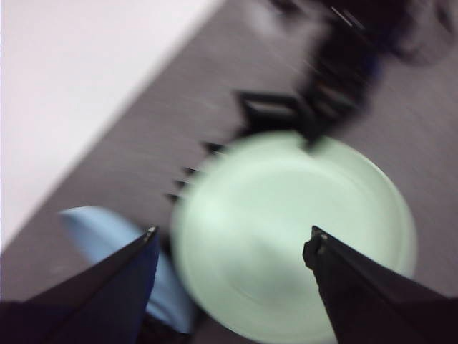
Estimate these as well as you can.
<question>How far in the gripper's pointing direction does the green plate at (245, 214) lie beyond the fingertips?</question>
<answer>0.19 m</answer>
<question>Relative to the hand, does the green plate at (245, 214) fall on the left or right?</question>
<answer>right</answer>
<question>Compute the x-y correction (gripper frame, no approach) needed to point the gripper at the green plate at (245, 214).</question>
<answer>right: 0.01 m and down: 0.09 m</answer>
